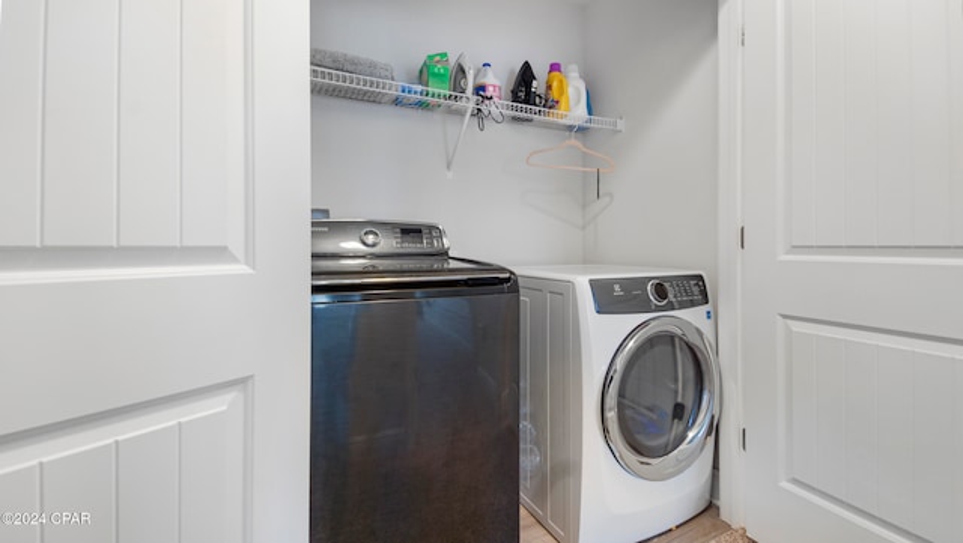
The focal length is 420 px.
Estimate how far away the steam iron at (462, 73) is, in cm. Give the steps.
Edges: (464, 52), (461, 94)
Actual size across the line of sight ≈ 19.0 cm
Apparent size = √((464 - 461)² + (94 - 52)²) = 42 px
Distance = focal length · actual size / apparent size = 420 · 19.0 / 42 = 190.0 cm
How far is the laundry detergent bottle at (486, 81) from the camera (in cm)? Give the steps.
Edges: (487, 62), (487, 98)
Actual size across the line of sight ≈ 17.2 cm
Apparent size = 98 - 62 = 36 px
Distance = focal length · actual size / apparent size = 420 · 17.2 / 36 = 200.7 cm
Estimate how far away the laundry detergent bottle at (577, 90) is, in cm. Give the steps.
Edges: (574, 63), (579, 124)
Actual size across the line of sight ≈ 32.4 cm
Apparent size = √((579 - 574)² + (124 - 63)²) = 61 px
Distance = focal length · actual size / apparent size = 420 · 32.4 / 61 = 223.1 cm
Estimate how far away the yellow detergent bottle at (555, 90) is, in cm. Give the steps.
Edges: (555, 62), (558, 118)
Actual size across the line of sight ≈ 29.0 cm
Apparent size = √((558 - 555)² + (118 - 62)²) = 56 px
Distance = focal length · actual size / apparent size = 420 · 29.0 / 56 = 217.5 cm
